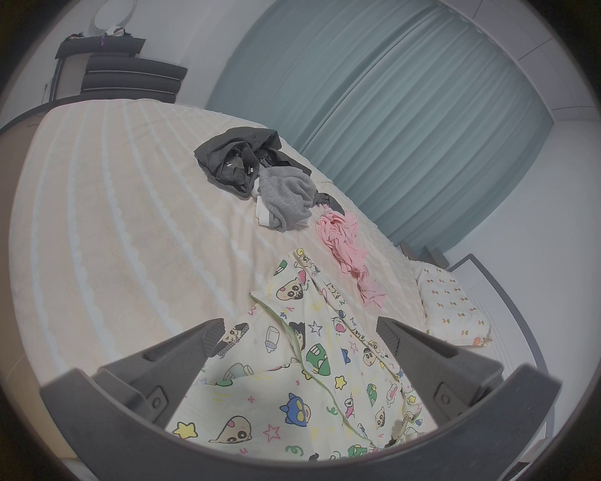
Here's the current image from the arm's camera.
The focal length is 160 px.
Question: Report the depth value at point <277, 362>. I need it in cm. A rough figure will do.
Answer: 19 cm.

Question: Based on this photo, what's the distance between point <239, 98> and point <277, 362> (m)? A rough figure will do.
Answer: 2.32 m.

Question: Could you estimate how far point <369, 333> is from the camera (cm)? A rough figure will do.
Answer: 34 cm.

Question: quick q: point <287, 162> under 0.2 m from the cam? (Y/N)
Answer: N.

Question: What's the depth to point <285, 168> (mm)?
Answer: 466 mm.

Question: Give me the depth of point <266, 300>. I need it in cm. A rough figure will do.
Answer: 24 cm.

